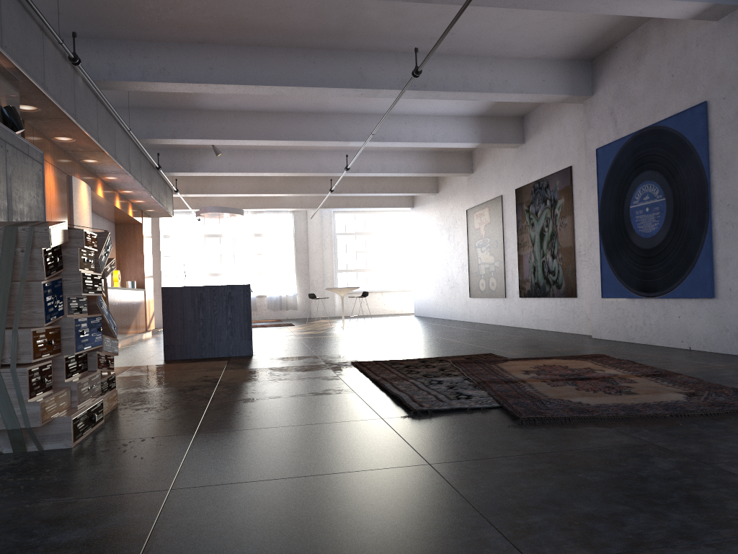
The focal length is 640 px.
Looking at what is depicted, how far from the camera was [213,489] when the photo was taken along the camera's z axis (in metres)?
2.60

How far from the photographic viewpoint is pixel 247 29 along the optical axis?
24.9 feet

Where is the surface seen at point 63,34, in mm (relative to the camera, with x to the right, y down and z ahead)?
(-3935, -3028, 7534)

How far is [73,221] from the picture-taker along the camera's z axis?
8232 mm

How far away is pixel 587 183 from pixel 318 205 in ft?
38.4

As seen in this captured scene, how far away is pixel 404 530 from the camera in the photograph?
6.79ft

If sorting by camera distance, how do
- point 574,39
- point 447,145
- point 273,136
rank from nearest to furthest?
point 574,39, point 273,136, point 447,145

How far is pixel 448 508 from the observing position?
2.26 meters

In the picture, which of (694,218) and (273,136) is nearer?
(694,218)

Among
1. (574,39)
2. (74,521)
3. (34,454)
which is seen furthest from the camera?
(574,39)

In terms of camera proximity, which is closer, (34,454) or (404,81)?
(34,454)

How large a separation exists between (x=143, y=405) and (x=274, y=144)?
7.38 metres

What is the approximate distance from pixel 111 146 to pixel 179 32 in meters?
1.87

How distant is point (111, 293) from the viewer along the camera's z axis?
10.4 meters

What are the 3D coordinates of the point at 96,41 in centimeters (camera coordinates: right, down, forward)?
(-362, -301, 771)

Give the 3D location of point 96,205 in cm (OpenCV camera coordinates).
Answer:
(-509, -144, 1085)

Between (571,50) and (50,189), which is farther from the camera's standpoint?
(571,50)

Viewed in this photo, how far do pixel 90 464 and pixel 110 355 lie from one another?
179 centimetres

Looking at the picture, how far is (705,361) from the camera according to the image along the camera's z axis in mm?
6151

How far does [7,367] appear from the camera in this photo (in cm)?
325

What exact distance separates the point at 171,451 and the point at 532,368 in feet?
11.5

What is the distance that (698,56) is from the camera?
22.8 ft

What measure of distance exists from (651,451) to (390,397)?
2.17m
